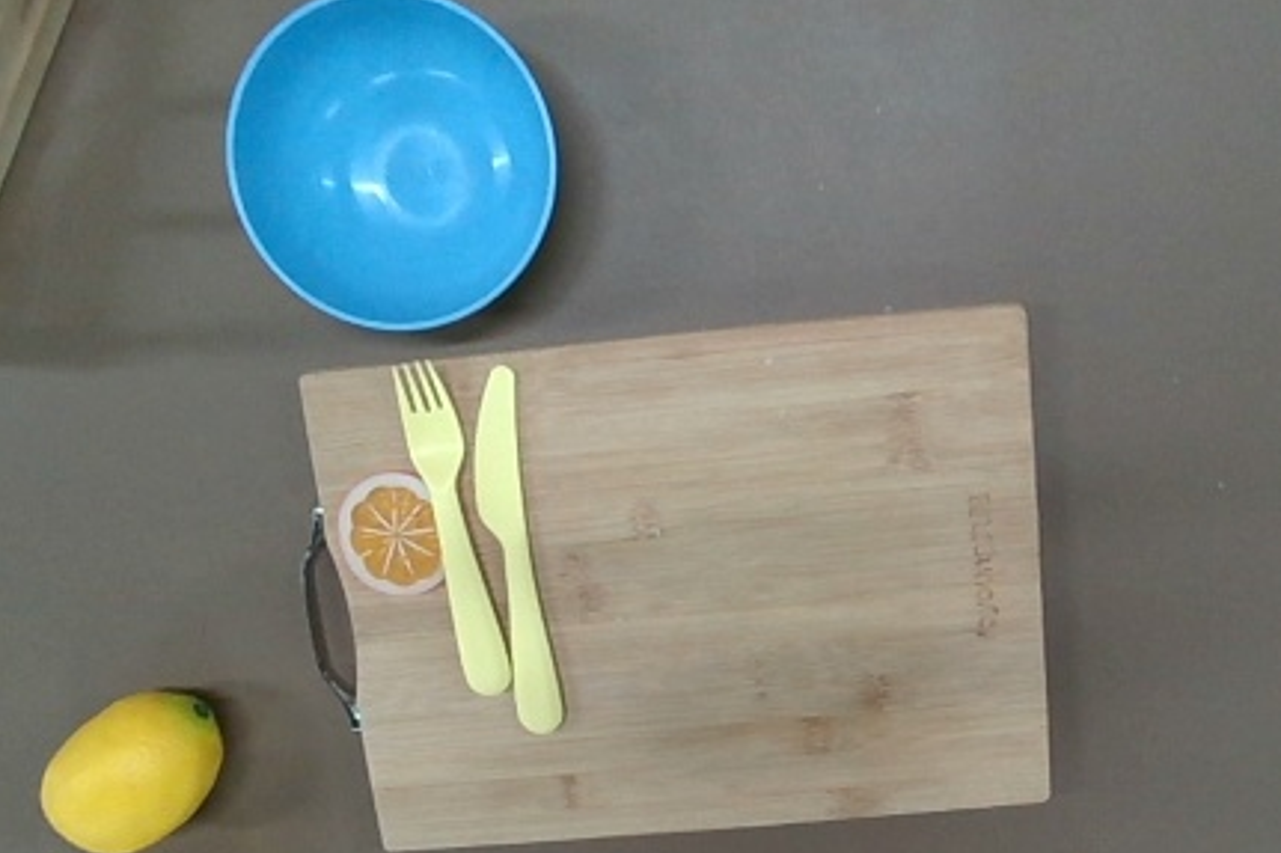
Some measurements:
> Check whether the width of the cutting board is under 20 centimeters. Reply YES or NO.
NO
> Find the depth of the cutting board.
53.7 centimeters
